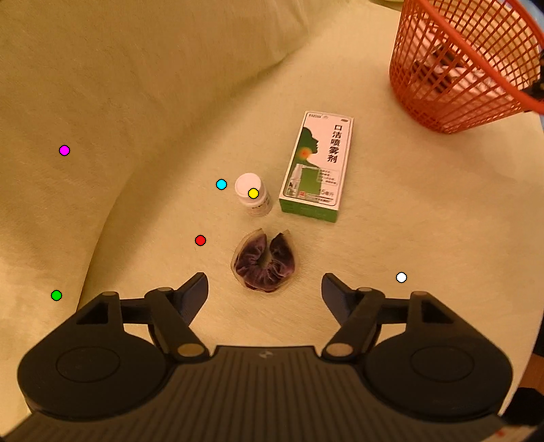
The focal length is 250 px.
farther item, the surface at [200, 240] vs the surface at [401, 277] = The surface at [200, 240]
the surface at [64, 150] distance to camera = 14.0 centimetres
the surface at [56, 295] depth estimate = 18.0 centimetres
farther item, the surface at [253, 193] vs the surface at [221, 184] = The surface at [221, 184]
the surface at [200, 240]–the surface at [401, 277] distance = 19.2 centimetres
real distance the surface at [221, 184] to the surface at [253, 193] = 7.4 centimetres
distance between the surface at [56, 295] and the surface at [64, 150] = 14.9 centimetres
